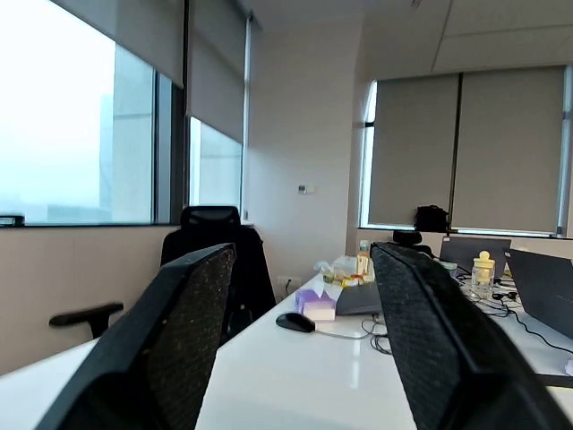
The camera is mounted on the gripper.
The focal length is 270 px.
How long is the tissue box?
A: 0.06 metres B: 0.11 metres
=> B
What's the grasp width for the tissue box?
A: 0.08 metres B: 0.04 metres
=> A
Which of the bottle at x=482, y=272 and the laptop at x=556, y=304 is at the greater distance from the camera?
A: the bottle B: the laptop
=> A
